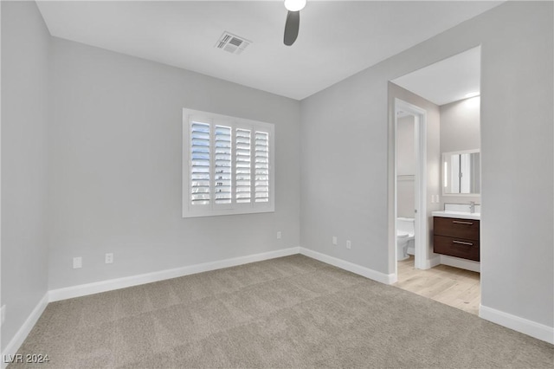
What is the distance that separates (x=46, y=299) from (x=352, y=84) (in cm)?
438

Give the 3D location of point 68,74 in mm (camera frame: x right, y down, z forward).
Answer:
(-2236, -1186, 2666)

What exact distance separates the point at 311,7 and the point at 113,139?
2.53m

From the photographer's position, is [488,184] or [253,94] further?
[253,94]

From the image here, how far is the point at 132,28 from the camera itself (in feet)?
8.18

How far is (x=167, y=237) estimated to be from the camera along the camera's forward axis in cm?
321

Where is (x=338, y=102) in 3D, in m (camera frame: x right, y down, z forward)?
(0.94, -1.24, 3.75)

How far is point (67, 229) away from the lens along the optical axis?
2641 mm

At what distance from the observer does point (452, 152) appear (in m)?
3.83

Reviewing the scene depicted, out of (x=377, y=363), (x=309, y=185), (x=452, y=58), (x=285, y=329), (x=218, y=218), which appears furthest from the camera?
(x=309, y=185)

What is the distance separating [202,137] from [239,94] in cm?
95

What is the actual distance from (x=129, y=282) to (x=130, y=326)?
0.97 m

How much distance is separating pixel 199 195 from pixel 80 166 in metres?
1.33

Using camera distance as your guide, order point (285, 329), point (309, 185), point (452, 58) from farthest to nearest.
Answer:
1. point (309, 185)
2. point (452, 58)
3. point (285, 329)

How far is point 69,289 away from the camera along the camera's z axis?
2639 mm

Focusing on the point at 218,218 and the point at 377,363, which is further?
the point at 218,218

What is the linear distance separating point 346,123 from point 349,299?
2347 millimetres

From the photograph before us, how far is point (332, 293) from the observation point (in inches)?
111

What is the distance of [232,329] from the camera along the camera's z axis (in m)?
2.09

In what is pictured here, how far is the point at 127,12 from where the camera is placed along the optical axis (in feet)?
7.45

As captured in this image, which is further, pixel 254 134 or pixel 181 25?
pixel 254 134

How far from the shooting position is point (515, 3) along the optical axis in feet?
6.81

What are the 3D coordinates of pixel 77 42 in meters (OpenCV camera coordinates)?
(-2.18, -1.55, 2.71)
